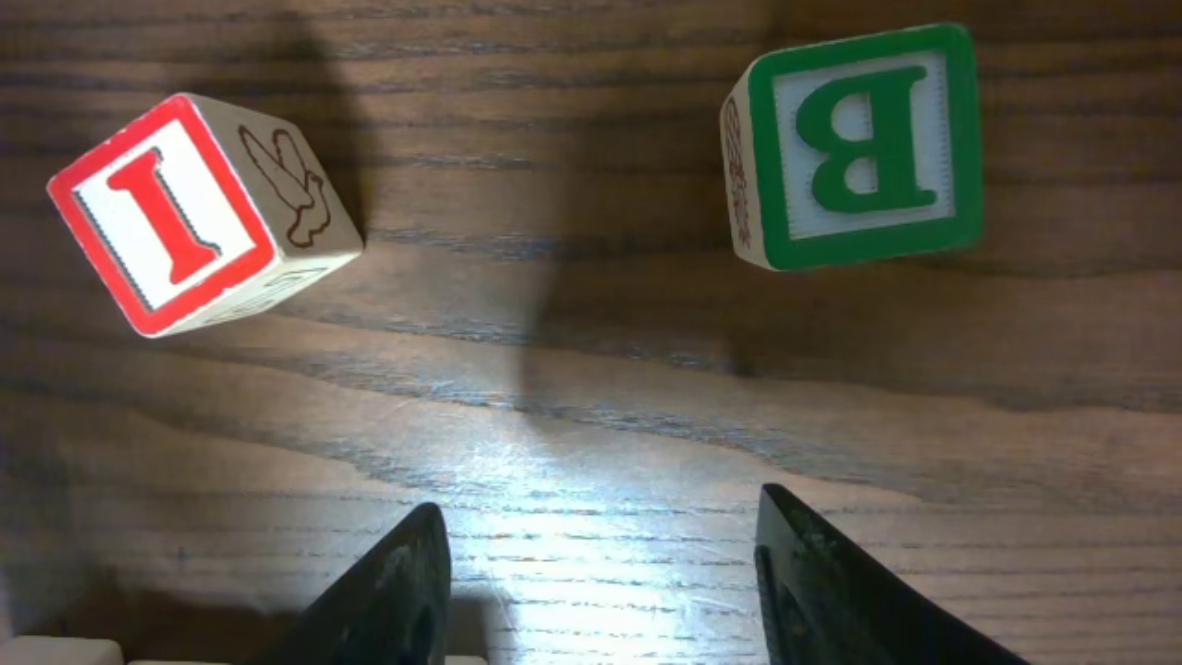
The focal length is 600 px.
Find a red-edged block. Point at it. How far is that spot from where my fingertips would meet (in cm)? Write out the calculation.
Where the fingertips would meet: pixel (583, 549), depth ≈ 9.5 cm
Red-edged block: pixel (198, 202), depth ≈ 9.3 cm
Ahead = object depth − fingertip depth = 9.3 − 9.5 = -0.2 cm
Right of the fingertips ≈ -6.0 cm
Down from the fingertips ≈ -5.5 cm
Straight-line distance = √(ahead² + right² + down²) = √((-0.2)² + (-6.0)² + (-5.5)²) = 8.1 cm
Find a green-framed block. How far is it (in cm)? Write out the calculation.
Location: (852, 111)
Edge pixels: (840, 40), (867, 258)
Apparent span = √((867 − 840)² + (258 − 40)²) = 220 px
Actual span ≈ 3.0 cm
Depth = focal length × actual span ÷ apparent span = 600 × 3.0 ÷ 220 = 8.2 cm
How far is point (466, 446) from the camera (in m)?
0.13
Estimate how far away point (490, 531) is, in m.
0.13
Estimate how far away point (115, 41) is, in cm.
12.1
